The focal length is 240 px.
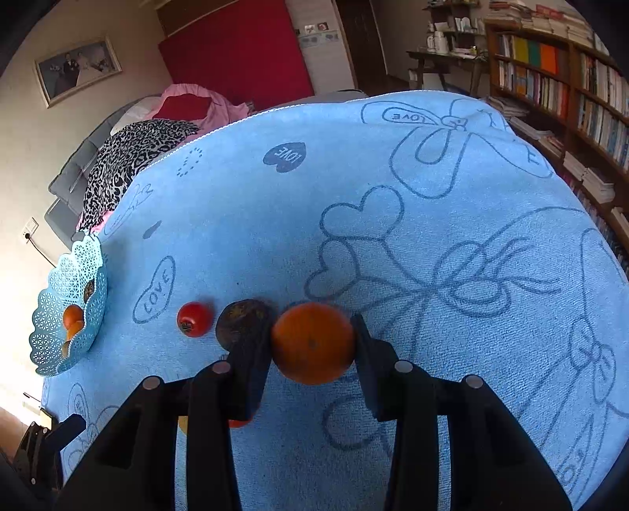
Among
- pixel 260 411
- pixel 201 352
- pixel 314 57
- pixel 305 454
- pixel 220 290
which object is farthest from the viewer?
pixel 314 57

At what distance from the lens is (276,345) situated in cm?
10.3

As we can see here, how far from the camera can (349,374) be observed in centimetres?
13.0

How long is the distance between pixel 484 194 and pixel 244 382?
24.2cm

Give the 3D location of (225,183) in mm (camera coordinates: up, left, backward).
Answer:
(103, 119, -307)

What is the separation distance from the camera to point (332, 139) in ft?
1.01

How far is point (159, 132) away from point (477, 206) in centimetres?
152.0

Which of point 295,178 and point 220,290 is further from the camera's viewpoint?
point 295,178

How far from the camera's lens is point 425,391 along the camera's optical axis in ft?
0.21

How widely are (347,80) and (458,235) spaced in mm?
3584

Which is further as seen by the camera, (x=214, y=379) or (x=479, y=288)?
(x=479, y=288)

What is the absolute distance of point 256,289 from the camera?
187 millimetres

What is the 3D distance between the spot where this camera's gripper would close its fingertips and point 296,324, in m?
0.03

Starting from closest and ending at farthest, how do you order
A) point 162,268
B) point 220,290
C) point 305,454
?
point 305,454 → point 220,290 → point 162,268

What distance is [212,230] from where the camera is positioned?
24.9cm

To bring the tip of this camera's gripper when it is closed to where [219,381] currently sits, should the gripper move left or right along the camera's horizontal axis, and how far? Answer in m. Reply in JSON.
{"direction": "left", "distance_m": 0.032}

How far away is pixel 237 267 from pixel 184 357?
0.300 ft

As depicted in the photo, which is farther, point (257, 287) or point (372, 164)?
point (372, 164)

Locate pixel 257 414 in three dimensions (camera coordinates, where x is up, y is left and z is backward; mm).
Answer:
(-97, 34, -126)

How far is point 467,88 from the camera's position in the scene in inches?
64.52

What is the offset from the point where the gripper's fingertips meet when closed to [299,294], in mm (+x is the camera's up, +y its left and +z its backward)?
(11, 10, -45)

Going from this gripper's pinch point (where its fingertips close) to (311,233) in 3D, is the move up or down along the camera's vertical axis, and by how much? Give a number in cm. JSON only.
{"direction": "up", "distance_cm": 5.8}

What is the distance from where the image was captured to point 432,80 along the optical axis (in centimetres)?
200.0

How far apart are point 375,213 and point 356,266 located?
0.06m

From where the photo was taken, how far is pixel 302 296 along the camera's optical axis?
172 mm

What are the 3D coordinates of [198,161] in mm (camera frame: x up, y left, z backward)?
(177, 206, -380)

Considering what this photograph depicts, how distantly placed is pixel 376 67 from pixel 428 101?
4928mm
